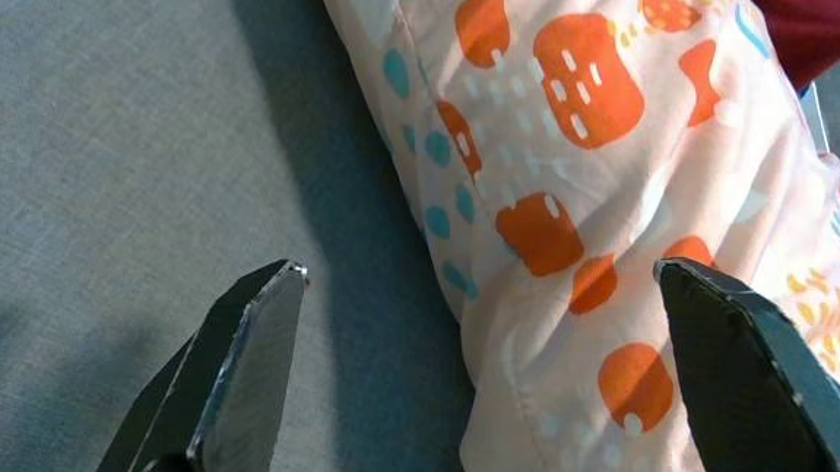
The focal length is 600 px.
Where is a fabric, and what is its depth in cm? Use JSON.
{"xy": [582, 103], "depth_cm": 19.3}
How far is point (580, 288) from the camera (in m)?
0.19
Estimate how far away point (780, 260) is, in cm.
20.1
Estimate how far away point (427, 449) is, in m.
0.23
